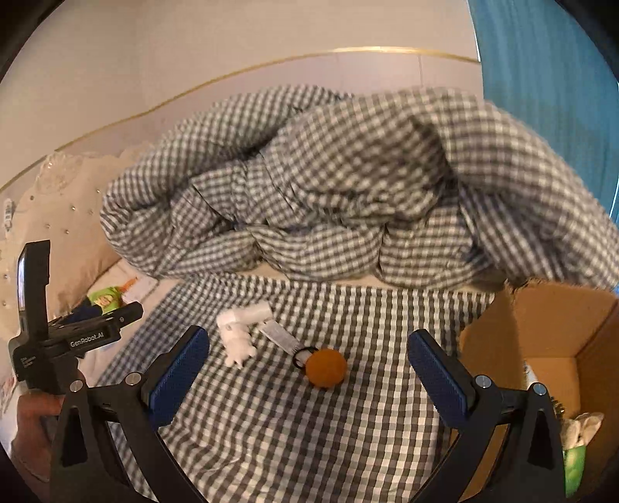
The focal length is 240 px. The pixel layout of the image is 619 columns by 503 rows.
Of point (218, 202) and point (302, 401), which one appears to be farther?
point (218, 202)

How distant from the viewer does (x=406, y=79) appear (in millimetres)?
832

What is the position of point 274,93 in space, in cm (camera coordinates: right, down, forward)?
(-7.4, -35.0, 41.3)

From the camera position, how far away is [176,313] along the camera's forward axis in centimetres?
45.2

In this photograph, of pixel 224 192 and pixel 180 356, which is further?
pixel 224 192

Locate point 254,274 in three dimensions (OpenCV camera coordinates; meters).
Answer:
(-0.125, 0.034, 0.536)

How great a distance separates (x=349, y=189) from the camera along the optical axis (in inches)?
14.33

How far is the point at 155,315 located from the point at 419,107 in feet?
1.989

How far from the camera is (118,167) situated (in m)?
1.018

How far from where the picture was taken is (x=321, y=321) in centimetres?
39.7

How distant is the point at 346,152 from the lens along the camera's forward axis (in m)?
0.328

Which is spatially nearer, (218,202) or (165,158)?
(165,158)

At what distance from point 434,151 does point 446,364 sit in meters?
0.307

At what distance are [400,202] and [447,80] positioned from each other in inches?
40.30

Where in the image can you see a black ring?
(303,356)

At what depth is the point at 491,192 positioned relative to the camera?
0.252 metres

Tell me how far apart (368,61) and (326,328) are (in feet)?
3.855

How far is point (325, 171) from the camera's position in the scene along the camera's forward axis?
1.166ft
